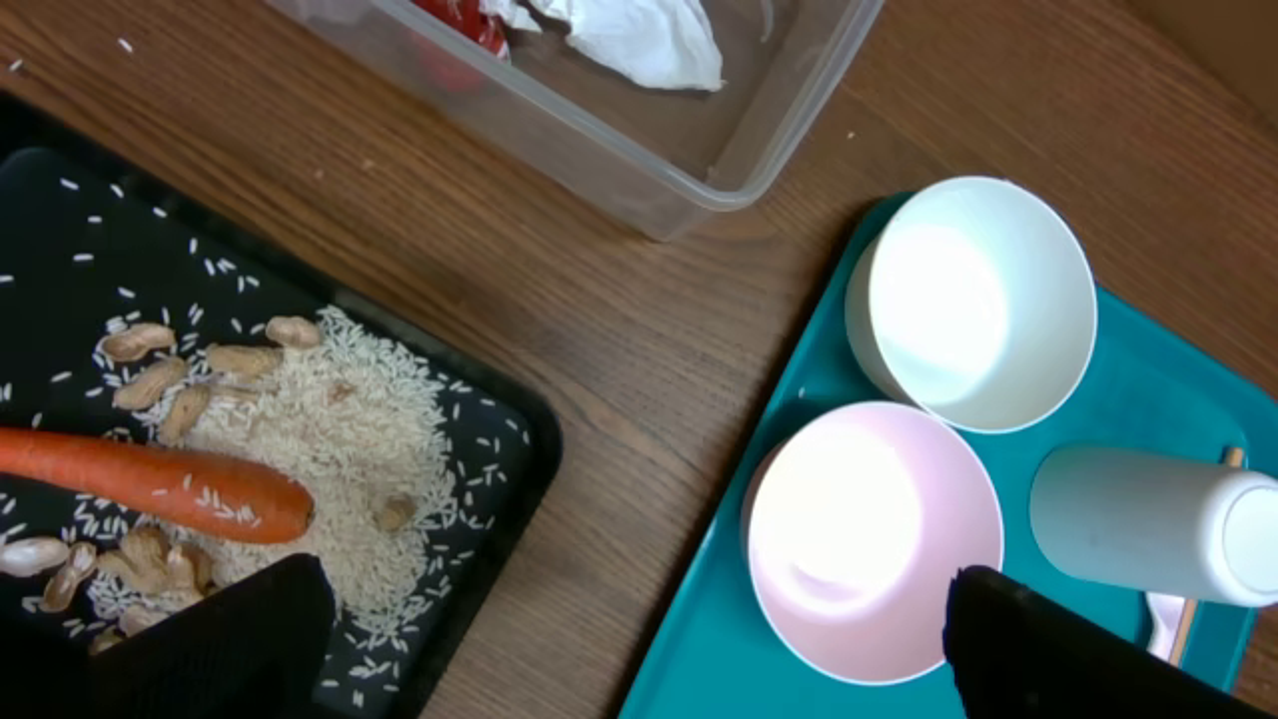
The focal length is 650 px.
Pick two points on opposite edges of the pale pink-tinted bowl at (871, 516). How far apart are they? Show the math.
True span ≈ 12.2 cm
Opposite edges: (797, 655), (937, 420)
Span in pixels = √((937 - 797)² + (655 - 420)²) = 274 px
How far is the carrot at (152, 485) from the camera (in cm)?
24.4
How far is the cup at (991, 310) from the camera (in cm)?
32.2
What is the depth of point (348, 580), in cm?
27.4
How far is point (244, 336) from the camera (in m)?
0.278
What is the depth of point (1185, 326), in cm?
38.3
